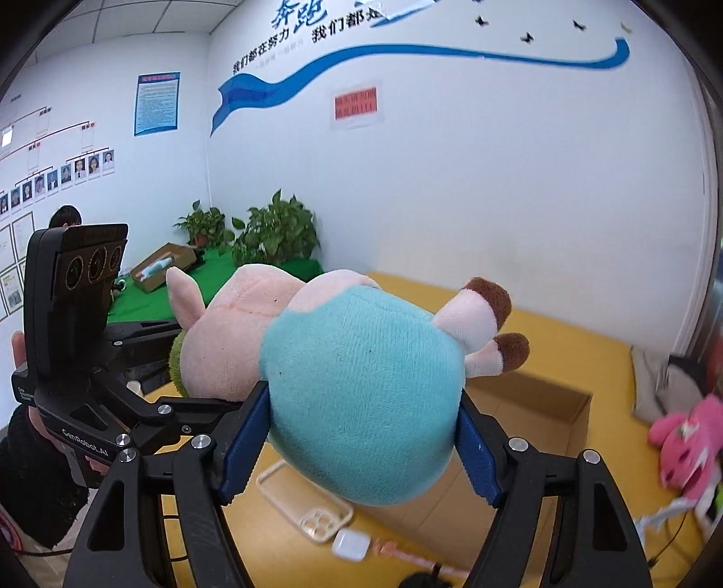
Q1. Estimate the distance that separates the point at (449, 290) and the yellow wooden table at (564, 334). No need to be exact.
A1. Looks like 0.44 meters.

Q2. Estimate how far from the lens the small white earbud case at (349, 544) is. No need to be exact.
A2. Around 0.25 meters.

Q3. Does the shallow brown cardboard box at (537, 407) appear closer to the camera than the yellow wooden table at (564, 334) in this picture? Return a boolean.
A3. true

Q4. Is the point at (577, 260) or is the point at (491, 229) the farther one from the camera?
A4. the point at (491, 229)

